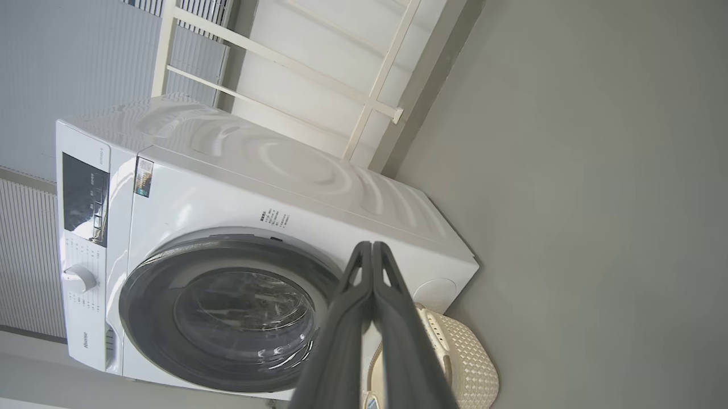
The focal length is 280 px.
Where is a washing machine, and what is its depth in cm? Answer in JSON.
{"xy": [216, 216], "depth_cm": 45.4}
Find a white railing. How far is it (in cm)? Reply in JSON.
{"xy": [241, 40], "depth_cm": 94.6}
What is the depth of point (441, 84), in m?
1.068
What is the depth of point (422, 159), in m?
1.038
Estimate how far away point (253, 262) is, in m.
0.463
